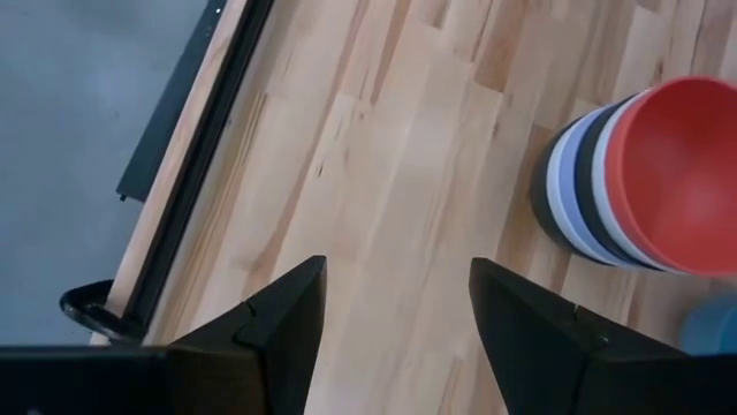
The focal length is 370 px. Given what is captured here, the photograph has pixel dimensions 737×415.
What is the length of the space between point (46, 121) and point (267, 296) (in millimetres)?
1506

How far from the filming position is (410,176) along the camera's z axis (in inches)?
16.19

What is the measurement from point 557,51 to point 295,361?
495 mm

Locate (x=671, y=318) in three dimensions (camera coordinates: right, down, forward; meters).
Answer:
(0.359, 0.129, 0.440)

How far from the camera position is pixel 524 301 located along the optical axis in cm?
7.5

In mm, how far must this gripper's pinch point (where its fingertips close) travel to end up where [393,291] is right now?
298

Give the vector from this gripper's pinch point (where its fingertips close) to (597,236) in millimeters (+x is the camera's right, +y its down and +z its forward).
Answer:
(177, 3, 197)

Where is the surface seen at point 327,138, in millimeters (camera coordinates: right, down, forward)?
(-47, -77, 402)

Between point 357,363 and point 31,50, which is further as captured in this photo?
point 31,50

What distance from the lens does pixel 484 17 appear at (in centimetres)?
43.7

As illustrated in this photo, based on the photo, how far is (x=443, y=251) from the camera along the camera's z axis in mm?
410

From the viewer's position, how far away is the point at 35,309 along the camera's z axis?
1125mm

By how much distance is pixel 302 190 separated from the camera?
395 millimetres

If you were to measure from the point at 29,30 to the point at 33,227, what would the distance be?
24.78 inches

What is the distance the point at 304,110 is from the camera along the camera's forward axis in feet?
1.316

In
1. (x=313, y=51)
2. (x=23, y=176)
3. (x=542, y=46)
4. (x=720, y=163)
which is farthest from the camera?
(x=23, y=176)

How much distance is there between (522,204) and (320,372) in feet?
0.946

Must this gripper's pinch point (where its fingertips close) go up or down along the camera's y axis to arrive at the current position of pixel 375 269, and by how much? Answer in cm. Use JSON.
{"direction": "down", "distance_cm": 4.3}

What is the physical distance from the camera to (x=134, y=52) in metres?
1.215

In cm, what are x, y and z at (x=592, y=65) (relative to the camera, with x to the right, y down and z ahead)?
(27.1, -17.8, 45.2)

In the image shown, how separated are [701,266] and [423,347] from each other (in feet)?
0.823

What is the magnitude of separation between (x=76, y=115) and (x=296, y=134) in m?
1.181

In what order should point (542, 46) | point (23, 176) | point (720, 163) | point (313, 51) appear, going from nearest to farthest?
1. point (720, 163)
2. point (313, 51)
3. point (542, 46)
4. point (23, 176)

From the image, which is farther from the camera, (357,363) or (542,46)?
(542,46)

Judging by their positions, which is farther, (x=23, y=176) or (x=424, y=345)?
(x=23, y=176)

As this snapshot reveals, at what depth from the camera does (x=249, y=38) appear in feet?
1.279

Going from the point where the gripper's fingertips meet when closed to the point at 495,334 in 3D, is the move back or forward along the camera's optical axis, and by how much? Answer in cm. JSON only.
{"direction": "back", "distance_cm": 2.1}
